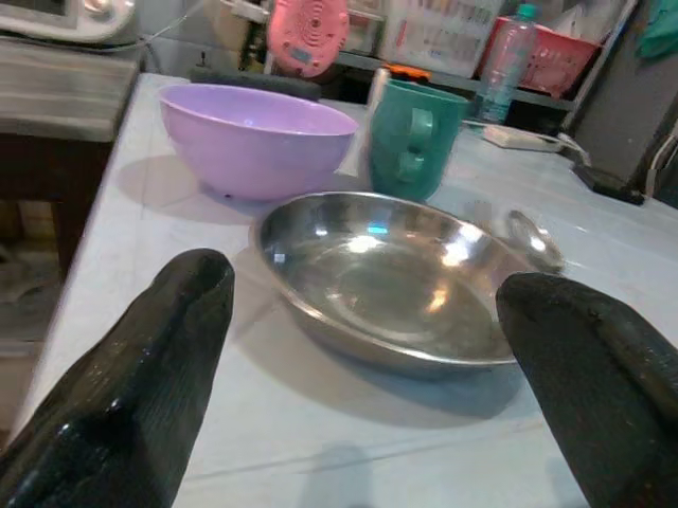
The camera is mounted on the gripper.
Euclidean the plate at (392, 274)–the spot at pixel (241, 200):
4.8 in
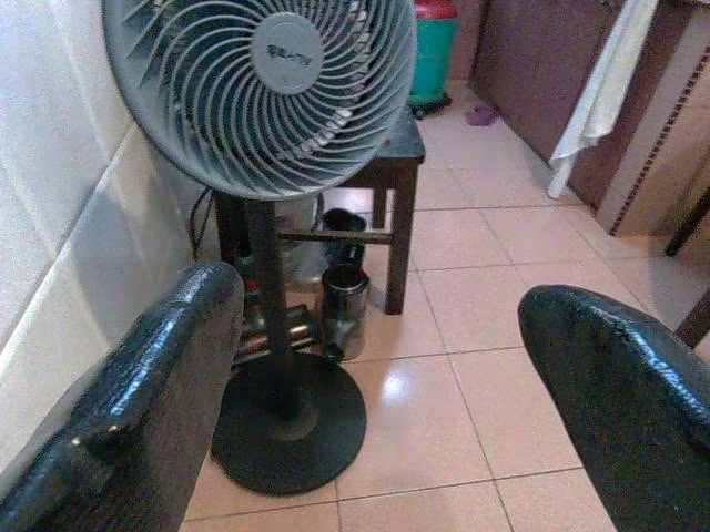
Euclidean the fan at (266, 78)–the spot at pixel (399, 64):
4.7 in
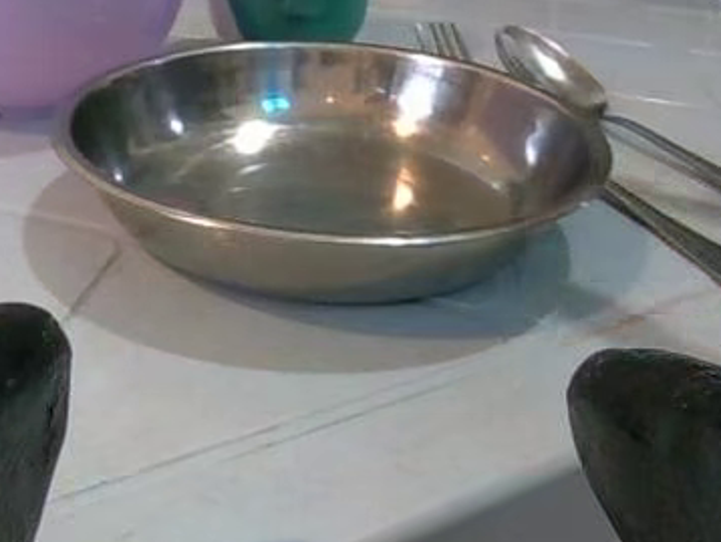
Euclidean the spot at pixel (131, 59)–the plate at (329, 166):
3.3 in
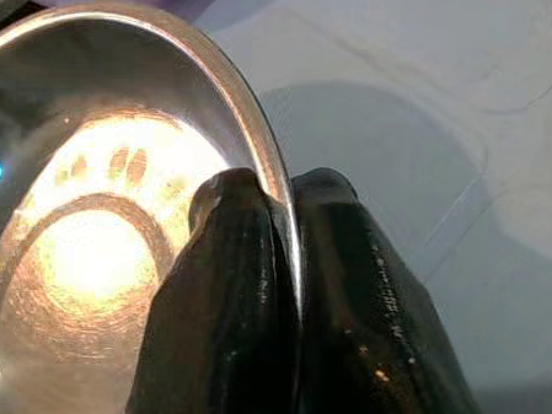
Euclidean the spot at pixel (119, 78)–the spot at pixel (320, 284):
3.6 in
